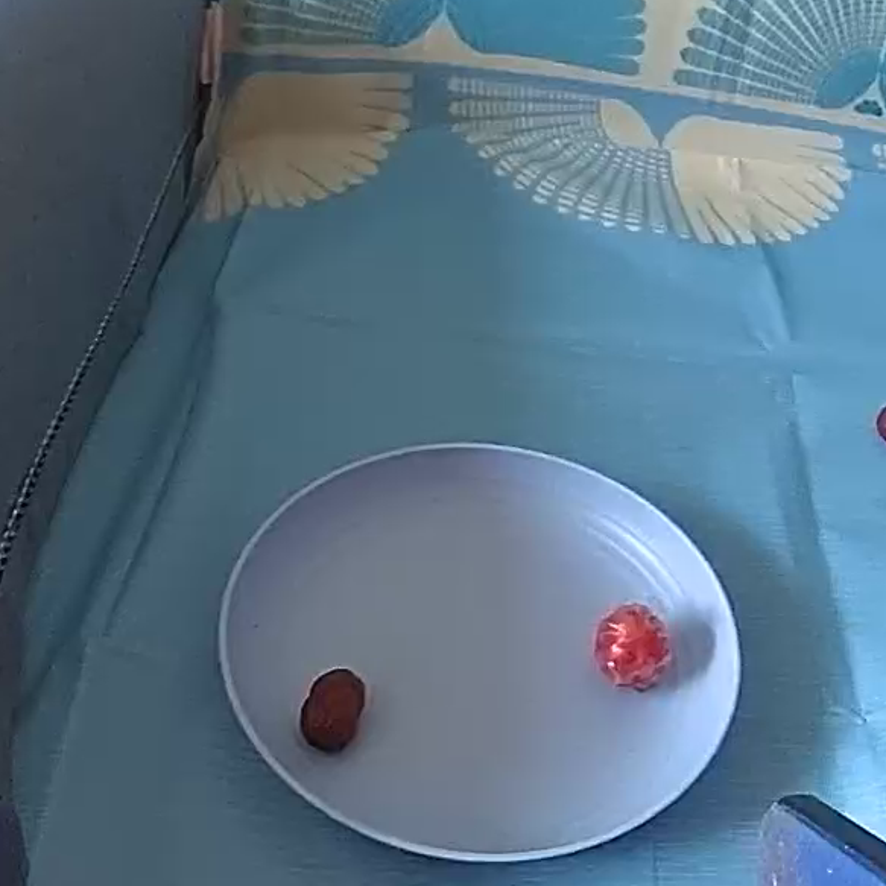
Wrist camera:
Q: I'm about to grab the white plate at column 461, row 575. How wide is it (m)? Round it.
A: 0.20 m
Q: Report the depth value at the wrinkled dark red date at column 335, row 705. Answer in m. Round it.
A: 0.41 m
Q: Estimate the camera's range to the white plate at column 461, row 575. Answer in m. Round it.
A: 0.47 m
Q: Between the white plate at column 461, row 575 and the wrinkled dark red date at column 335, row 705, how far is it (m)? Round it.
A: 0.09 m
